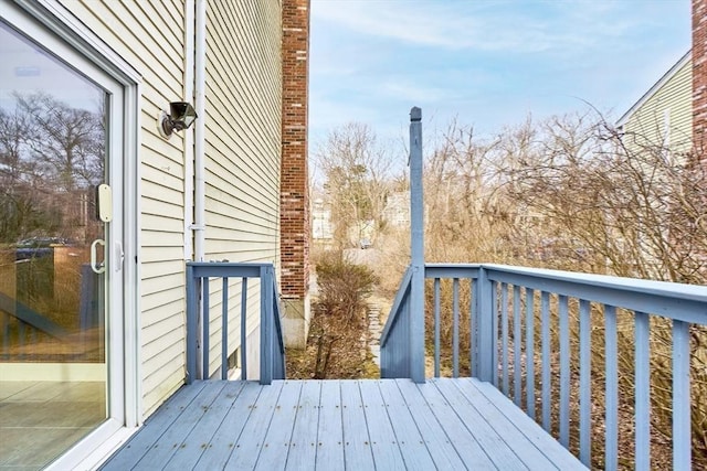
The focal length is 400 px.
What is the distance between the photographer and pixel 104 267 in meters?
2.05

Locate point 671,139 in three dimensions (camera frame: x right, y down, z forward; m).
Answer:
(4.33, -1.31, 5.48)

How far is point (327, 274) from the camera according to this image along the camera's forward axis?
435 inches

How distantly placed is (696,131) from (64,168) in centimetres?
665

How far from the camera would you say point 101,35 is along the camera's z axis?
191cm

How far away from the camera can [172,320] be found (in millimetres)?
2740

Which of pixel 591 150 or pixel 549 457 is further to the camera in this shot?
pixel 591 150

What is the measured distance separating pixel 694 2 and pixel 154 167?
23.4 ft

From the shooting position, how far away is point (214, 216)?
3848mm

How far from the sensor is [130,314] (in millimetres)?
2184

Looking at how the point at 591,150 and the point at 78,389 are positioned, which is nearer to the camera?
the point at 78,389

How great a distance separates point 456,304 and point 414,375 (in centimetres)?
61

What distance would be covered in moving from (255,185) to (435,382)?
12.7 ft

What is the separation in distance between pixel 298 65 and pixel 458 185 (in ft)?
13.4

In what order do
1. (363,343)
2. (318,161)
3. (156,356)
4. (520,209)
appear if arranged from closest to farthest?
(156,356) < (520,209) < (363,343) < (318,161)

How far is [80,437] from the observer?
185 centimetres

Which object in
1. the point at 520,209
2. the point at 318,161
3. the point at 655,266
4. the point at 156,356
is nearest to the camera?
the point at 156,356

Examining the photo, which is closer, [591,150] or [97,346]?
[97,346]

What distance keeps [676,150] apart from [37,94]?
15.4 feet

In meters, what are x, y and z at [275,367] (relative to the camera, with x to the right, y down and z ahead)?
(-0.67, 1.14, 3.47)

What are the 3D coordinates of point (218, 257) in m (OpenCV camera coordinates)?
(-1.34, 0.22, 3.97)

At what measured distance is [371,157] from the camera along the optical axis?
55.7 ft

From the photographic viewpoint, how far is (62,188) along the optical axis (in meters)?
1.79
